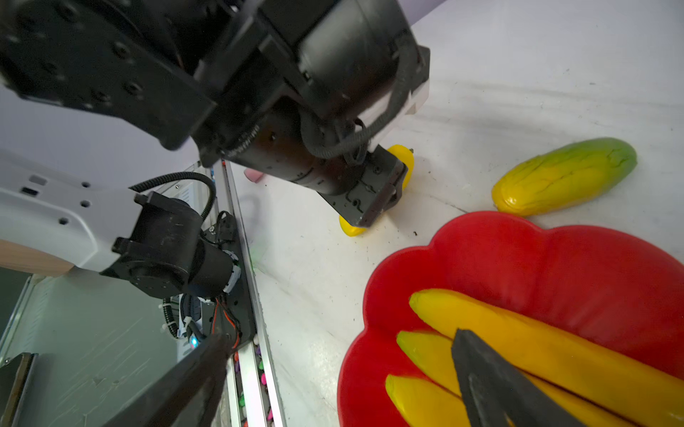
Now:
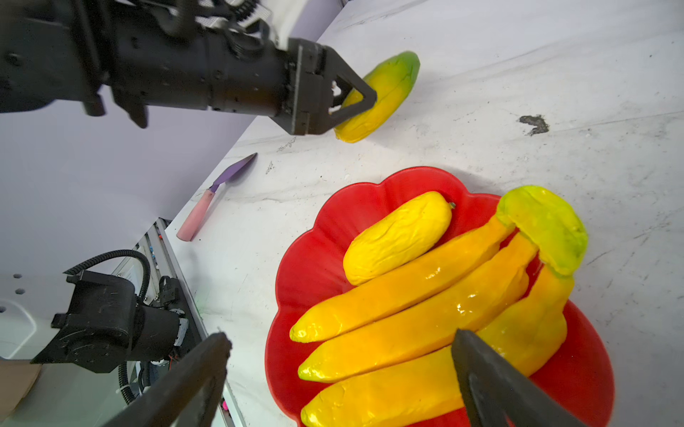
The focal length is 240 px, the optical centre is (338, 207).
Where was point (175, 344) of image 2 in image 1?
[224, 290]
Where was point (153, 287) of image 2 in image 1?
[211, 217]
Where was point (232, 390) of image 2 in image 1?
[276, 371]
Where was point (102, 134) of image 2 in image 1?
hidden
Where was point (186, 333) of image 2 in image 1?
[236, 283]
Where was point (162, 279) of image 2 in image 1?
[222, 212]
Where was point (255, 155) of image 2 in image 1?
hidden
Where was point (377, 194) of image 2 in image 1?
[534, 240]
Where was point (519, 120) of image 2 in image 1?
out of view
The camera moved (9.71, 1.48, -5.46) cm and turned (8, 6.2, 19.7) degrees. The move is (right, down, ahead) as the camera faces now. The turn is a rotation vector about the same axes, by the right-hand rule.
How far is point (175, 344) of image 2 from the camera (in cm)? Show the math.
Same point in image 1: (224, 290)
Lens distortion: small, but non-square pixels can throw off triangulation
Estimated depth ≈ 33.6 cm
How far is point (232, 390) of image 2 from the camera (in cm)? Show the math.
Same point in image 1: (276, 371)
Lens distortion: small, but non-square pixels can throw off triangulation
Estimated depth ≈ 28.2 cm
